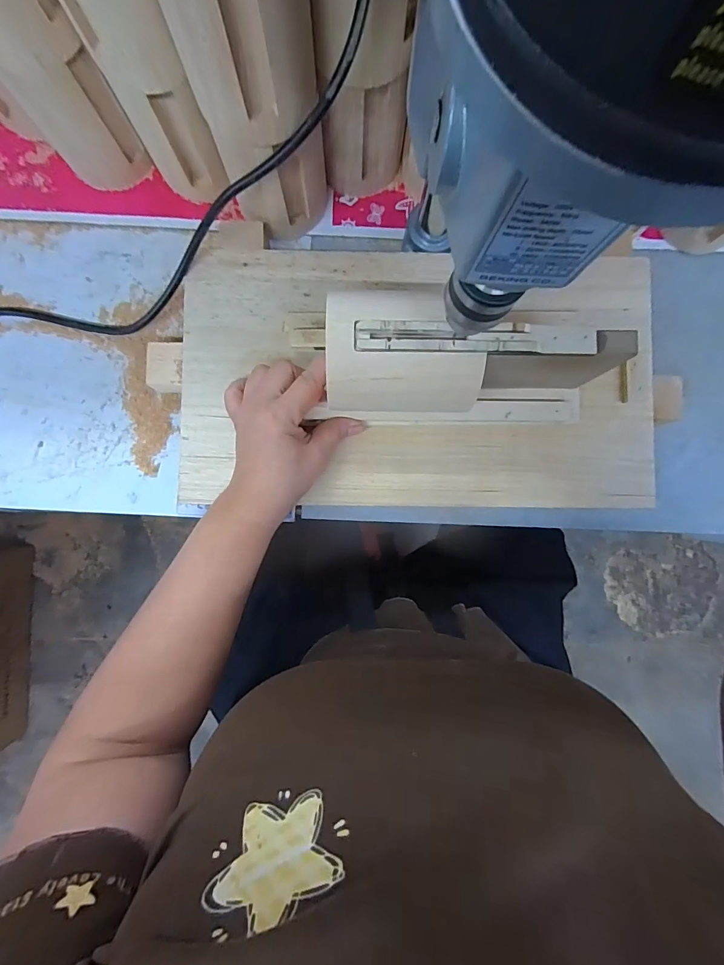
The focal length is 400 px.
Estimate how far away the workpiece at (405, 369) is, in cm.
25.6
